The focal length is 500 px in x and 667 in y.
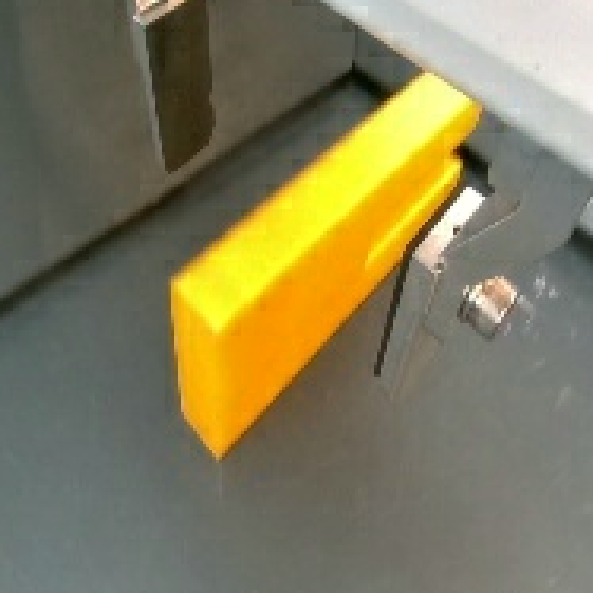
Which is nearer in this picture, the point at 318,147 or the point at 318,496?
the point at 318,496

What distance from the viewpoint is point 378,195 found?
0.17 metres

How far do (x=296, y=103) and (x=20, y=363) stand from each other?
0.545ft

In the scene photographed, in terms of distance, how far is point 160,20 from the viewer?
11.8 cm

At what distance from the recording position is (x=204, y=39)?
129 millimetres

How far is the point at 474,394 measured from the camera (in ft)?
0.63

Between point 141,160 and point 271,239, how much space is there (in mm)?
95

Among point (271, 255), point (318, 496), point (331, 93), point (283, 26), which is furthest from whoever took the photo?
point (331, 93)

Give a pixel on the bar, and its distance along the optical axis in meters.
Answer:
(312,264), 0.155 meters

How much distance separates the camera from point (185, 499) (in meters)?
0.16

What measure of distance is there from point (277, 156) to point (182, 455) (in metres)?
0.13

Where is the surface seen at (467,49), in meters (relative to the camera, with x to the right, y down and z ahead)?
(0.023, -0.025, 0.070)

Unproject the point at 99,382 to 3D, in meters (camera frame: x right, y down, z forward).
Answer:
(-0.073, 0.024, 0.176)

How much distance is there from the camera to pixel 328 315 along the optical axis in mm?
186

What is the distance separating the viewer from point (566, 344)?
21.2 centimetres

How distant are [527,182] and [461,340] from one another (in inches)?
4.71

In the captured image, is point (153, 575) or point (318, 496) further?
point (318, 496)

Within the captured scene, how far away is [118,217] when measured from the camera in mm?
208
